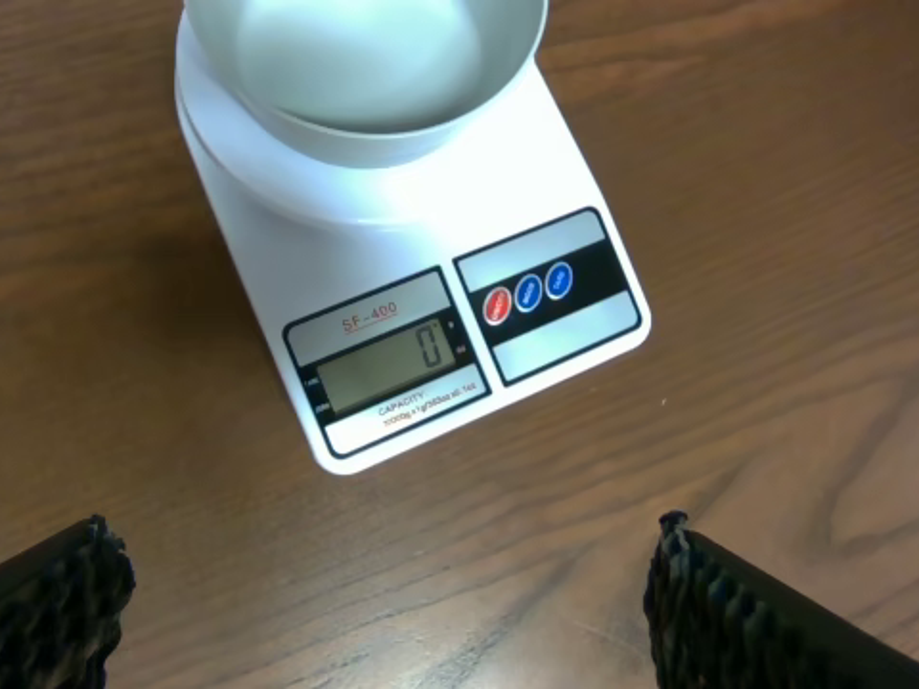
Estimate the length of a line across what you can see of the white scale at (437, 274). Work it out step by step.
True size ≈ 15.1 cm
Edge pixels: (234, 260), (565, 123)
Size in the image = √((565 - 234)² + (260 - 123)²) = 358 px
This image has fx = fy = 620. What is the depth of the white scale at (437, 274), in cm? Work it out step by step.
Distance from the camera = focal length · true size / size in the image = 620 · 15.1 / 358 = 26.2 cm
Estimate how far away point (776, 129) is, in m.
0.31
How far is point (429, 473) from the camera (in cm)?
25.2
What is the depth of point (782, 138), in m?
0.30
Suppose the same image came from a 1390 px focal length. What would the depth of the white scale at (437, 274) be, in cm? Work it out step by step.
Distance from the camera = focal length · true size / size in the image = 1390 · 15.1 / 358 = 58.6 cm
